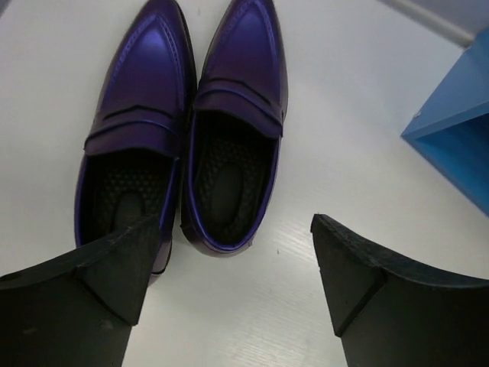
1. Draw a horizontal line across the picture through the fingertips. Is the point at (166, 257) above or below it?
below
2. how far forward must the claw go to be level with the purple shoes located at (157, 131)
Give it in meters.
0.111 meters
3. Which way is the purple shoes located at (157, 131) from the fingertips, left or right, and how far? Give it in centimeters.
left by 6.8 centimeters
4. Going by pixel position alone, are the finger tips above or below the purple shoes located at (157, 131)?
below
